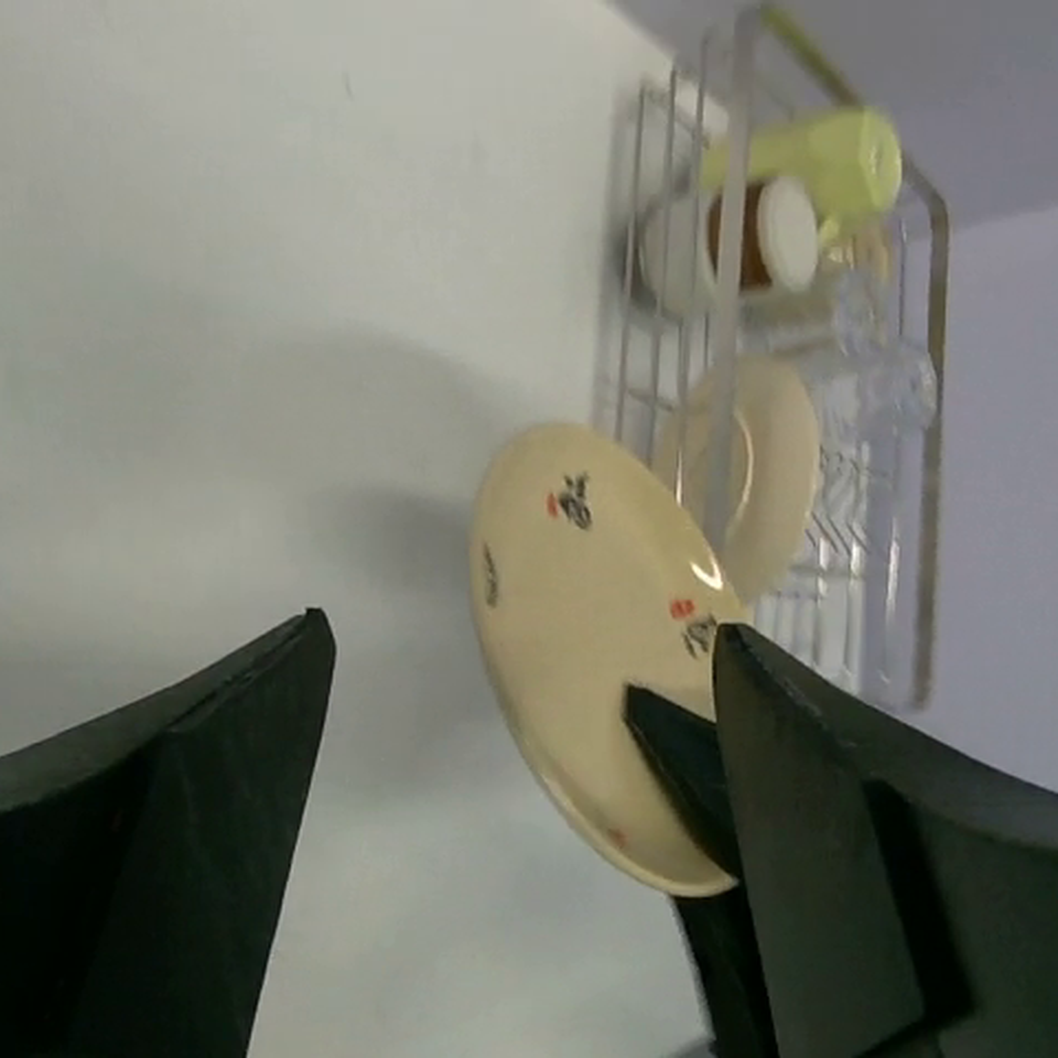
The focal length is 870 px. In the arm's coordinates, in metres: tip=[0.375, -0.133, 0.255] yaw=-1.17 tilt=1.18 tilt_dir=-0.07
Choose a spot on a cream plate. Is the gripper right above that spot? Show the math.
Cream plate: pixel (598, 594)
Spot straight below the gripper: (50, 613)
Error right in the picture ≈ 0.112 m
Error up in the picture ≈ 0.010 m
Picture right, in the arm's axes = (cos(yaw), sin(yaw)) = (cos(-1.17), sin(-1.17)) = (0.390, -0.921)
Picture up, in the arm's axes = (-sin(yaw), cos(yaw)) = (0.921, 0.390)
Move = error right × picture right + error up × picture up = 0.112 × (0.390, -0.921) + 0.010 × (0.921, 0.390) = (0.053, -0.099) m
Goal = tip + move = (0.375, -0.133) + (0.053, -0.099) = (0.428, -0.232) m
Distance to move = √(0.053² + (-0.099)²) = 0.112 m
Lined up (within 0.02 m)? 0.112 ≥ 0.02, so no
